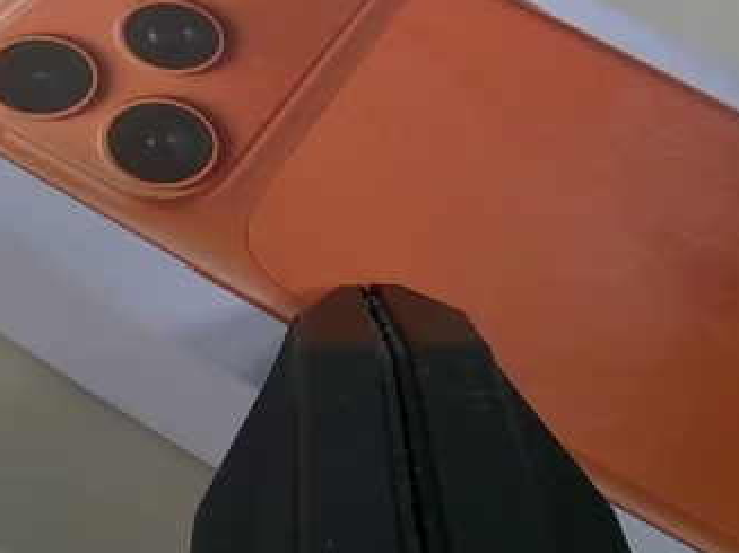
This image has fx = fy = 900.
sensor-to-point at column 324, row 326 distance (cm) ... 8.4
the point at column 602, row 276 distance from lens (cm) ... 12.0
the point at column 518, row 57 depth (from camera) (cm) ... 13.0
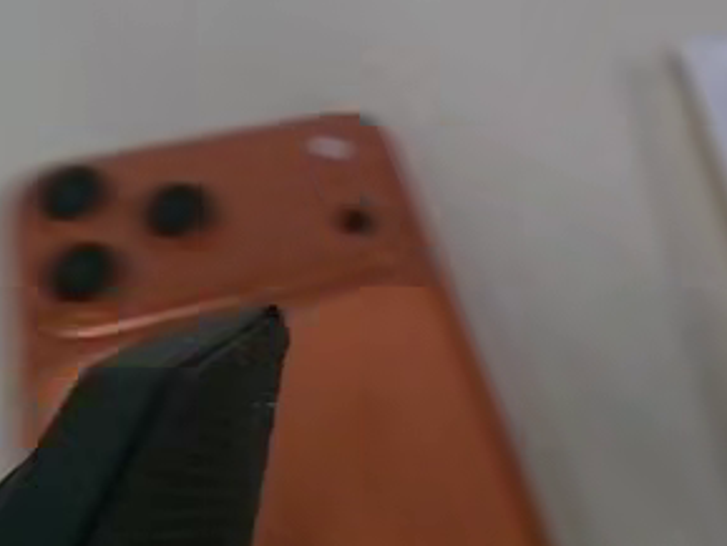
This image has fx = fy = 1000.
sensor-to-point at column 157, row 489 distance (cm) ... 7.2
the point at column 620, row 177 distance from lens (cm) ... 20.8
the point at column 469, row 512 depth (from camera) (cm) ... 14.8
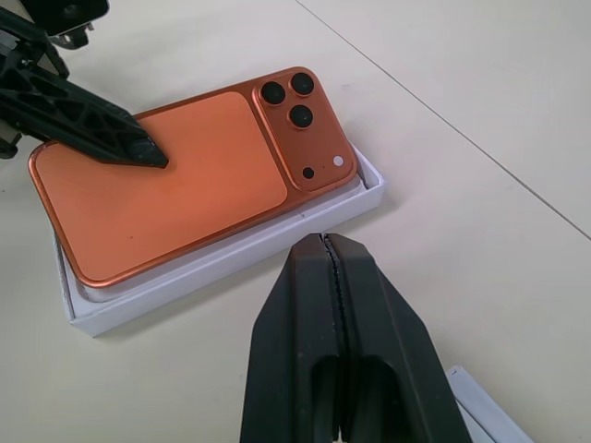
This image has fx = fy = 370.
sensor-to-white box near column 232, row 264 distance (cm) ... 18.9
the point at column 424, row 361 distance from lens (cm) ... 5.9
the point at column 362, row 319 depth (from camera) (cm) ... 6.2
